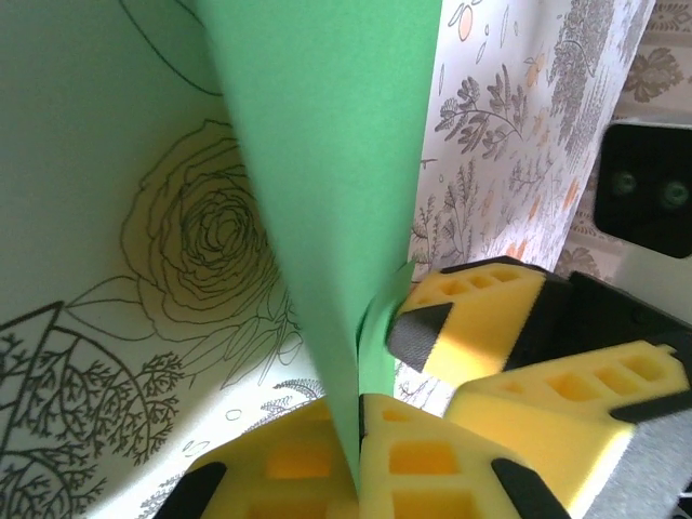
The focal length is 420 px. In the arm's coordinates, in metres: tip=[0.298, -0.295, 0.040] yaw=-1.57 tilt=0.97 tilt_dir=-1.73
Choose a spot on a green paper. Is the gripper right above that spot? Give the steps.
Green paper: pixel (325, 78)
Spot straight below the gripper: (276, 367)
Offset right in the image ≈ 0.019 m
Offset up in the image ≈ 0.065 m
Image right, in the arm's axes = (cos(yaw), sin(yaw)) = (cos(-1.57), sin(-1.57)) = (0.001, -1.000)
Image up, in the arm's axes = (-sin(yaw), cos(yaw)) = (1.000, 0.001)
Move = offset right × image right + offset up × image up = 0.019 × (0.001, -1.000) + 0.065 × (1.000, 0.001) = (0.065, -0.019) m
New position = tip + move = (0.298, -0.295) + (0.065, -0.019) = (0.363, -0.314) m
Distance to move = √(0.065² + (-0.019)²) = 0.068 m
Lined up (within 0.02 m)? 0.068 ≥ 0.02, so no
